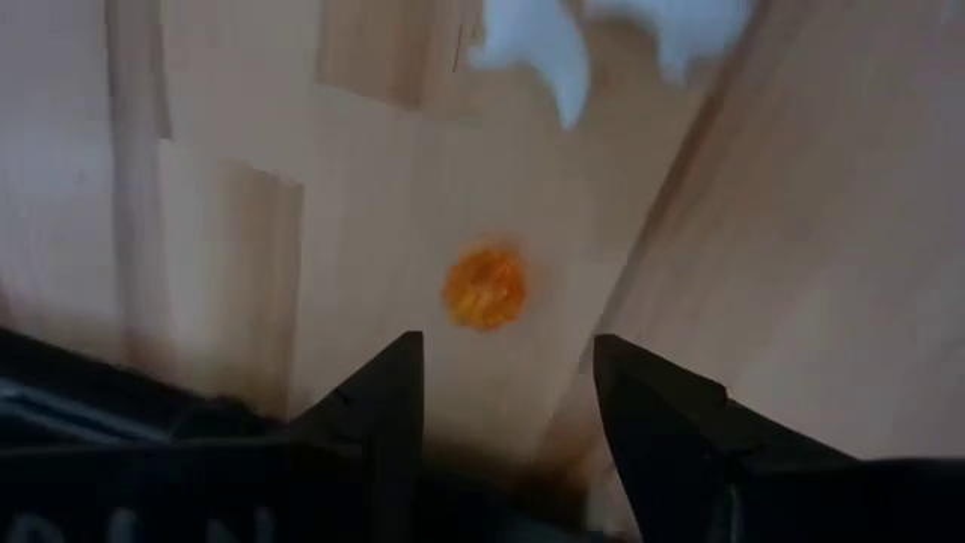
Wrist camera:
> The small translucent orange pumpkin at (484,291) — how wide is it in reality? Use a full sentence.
The real-world width of the small translucent orange pumpkin at (484,291) is close to 2.3 centimeters.
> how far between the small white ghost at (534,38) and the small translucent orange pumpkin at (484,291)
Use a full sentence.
Taking depth into account, the small white ghost at (534,38) and the small translucent orange pumpkin at (484,291) are 6.5 centimeters apart.
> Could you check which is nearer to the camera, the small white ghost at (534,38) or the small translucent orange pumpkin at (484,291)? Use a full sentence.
Of the small white ghost at (534,38) and the small translucent orange pumpkin at (484,291), the shallower in depth is the small white ghost.
